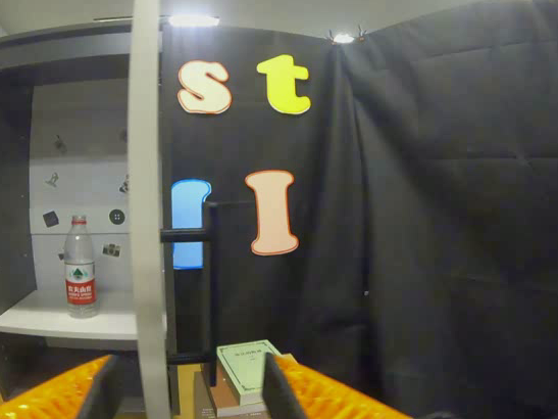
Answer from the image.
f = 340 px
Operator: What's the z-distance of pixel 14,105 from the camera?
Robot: about 46.3 cm
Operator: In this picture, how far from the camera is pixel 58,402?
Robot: about 7.6 cm
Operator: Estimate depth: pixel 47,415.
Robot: about 6.6 cm
